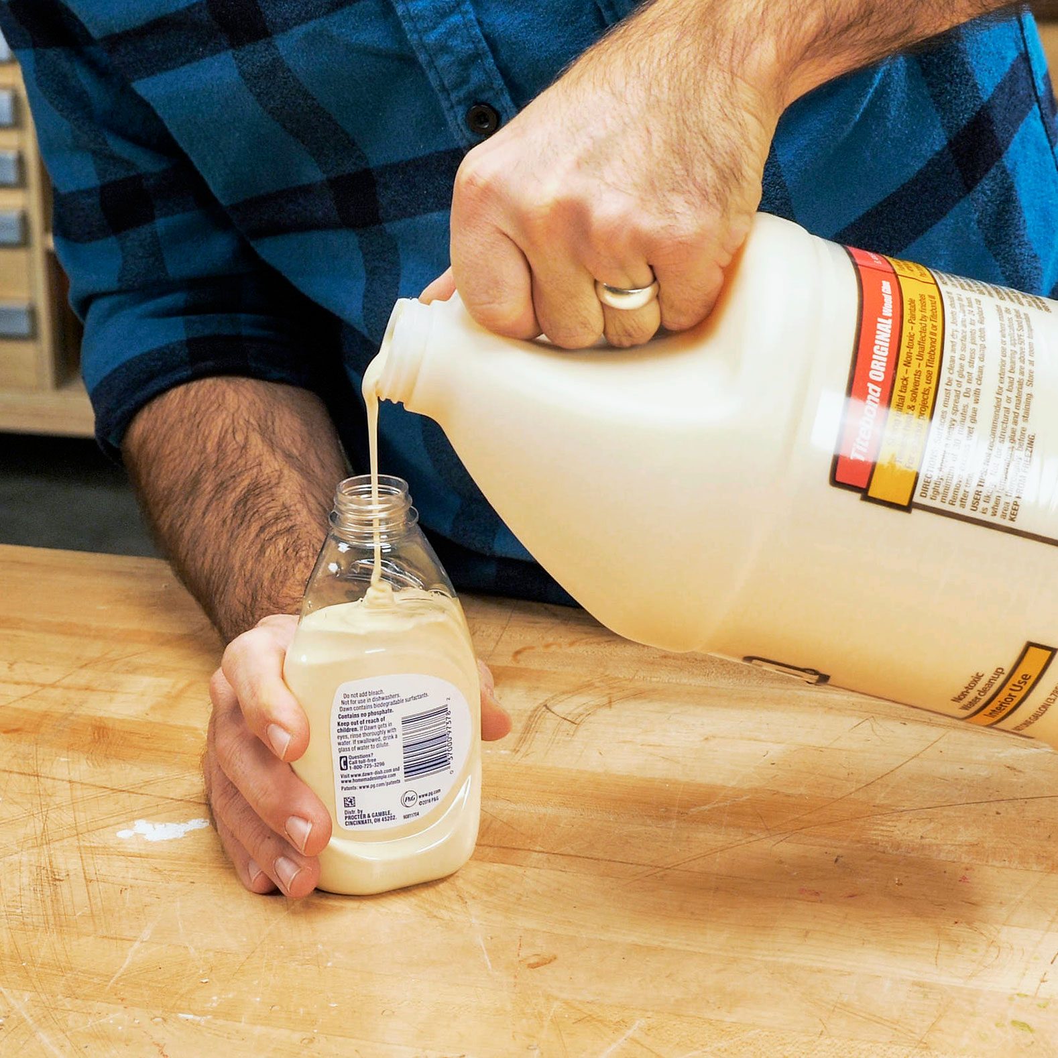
| which farther the spot at <540, 12> or the clear plastic soap bottle at <385, 697> | The spot at <540, 12> |
| distance the clear plastic soap bottle at <385, 697> to the spot at <292, 718> | 4 centimeters |
| depth reading for the gold wedding ring at <625, 296> | 64 centimeters |
| which nearer the spot at <17, 14> or the spot at <592, 525> | The spot at <592, 525> |
